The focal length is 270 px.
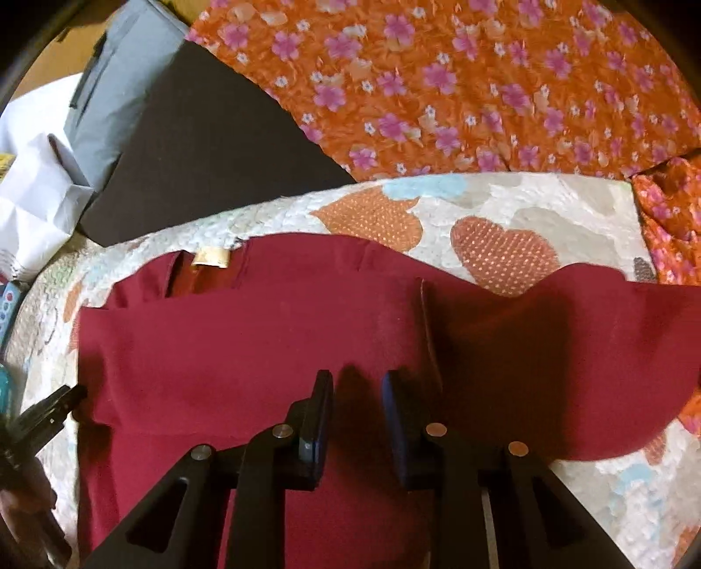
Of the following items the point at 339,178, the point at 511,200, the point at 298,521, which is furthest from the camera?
the point at 339,178

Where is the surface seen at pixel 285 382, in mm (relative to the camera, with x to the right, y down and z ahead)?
(-36, 39, 141)

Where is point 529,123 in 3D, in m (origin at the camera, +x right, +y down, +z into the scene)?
(0.190, -0.201, 0.190)

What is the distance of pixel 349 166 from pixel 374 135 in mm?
51

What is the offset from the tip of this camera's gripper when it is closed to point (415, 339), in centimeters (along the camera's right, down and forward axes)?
(3.0, -2.2, 0.2)

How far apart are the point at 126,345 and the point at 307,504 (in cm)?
21.0

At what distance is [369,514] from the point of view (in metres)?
0.097

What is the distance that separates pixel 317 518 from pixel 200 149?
0.385 meters

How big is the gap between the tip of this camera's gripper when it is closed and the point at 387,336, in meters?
0.030

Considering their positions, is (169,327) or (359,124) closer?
(169,327)

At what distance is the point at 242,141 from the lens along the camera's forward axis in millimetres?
251

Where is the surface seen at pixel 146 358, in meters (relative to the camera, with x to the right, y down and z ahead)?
(-0.167, 0.039, 0.172)

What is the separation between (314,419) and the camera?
0.085 metres

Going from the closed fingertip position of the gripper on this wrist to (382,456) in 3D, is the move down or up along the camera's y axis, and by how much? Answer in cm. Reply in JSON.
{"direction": "down", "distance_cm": 3.0}

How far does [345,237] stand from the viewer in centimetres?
19.6

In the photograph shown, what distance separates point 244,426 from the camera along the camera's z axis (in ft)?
0.438

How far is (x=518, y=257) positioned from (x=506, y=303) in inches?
2.27

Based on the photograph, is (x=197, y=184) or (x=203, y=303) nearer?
(x=203, y=303)

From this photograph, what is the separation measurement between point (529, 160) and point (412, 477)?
33.3 cm

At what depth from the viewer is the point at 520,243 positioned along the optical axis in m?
0.179

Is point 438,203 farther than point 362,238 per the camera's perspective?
Yes

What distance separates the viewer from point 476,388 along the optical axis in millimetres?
112

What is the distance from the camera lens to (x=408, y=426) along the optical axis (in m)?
0.081

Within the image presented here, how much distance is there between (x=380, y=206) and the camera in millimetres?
235

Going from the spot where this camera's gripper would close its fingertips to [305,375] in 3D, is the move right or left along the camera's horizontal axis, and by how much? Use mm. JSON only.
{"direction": "left", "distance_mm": 26}

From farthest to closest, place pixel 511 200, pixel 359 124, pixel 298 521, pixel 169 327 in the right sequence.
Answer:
pixel 359 124, pixel 511 200, pixel 169 327, pixel 298 521

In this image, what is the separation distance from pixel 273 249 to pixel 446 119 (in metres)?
0.219
